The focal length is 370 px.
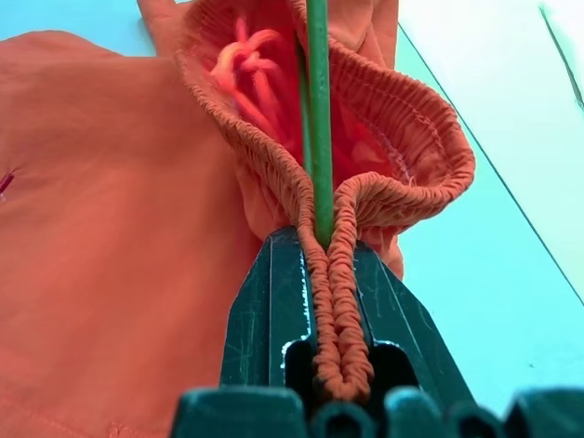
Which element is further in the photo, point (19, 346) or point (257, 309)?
point (19, 346)

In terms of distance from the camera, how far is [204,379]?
0.516 ft

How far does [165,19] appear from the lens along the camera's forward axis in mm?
233

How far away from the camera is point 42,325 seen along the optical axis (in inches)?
5.71

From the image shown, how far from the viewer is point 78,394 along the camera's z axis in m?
0.137

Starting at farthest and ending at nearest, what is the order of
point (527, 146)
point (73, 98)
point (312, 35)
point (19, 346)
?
point (527, 146) → point (73, 98) → point (19, 346) → point (312, 35)

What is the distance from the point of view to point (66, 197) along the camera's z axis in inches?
6.96

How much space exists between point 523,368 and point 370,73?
0.195 meters

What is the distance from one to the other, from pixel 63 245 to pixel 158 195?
0.160ft

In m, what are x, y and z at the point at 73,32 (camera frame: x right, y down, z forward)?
(-0.145, -0.124, 0.240)

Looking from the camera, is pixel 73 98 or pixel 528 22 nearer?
pixel 73 98

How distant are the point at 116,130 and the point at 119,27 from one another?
0.351 ft

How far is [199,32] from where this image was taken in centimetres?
12.8

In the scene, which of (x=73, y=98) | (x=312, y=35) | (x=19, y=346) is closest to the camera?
(x=312, y=35)

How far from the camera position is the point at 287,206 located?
9.7cm

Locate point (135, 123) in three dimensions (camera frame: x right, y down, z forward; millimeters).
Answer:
(-86, -53, 200)

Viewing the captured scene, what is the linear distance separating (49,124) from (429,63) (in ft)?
0.973

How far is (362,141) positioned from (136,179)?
0.124m

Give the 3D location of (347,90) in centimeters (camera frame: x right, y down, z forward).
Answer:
(1.7, -4.0, 11.5)

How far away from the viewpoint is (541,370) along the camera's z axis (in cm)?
21.2

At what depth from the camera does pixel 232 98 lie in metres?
0.120

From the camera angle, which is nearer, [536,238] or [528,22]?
[536,238]

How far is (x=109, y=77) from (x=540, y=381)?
0.973 feet
